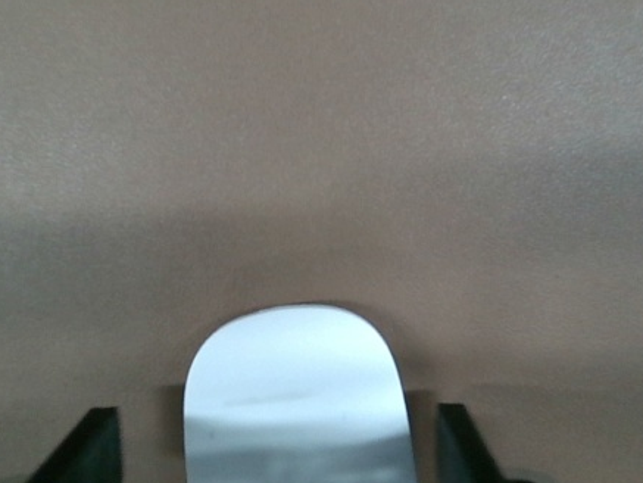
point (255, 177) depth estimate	15.4 centimetres
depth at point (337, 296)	15.7 centimetres
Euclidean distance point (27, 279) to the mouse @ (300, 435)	8.7 centimetres
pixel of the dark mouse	Can't see any dark mouse
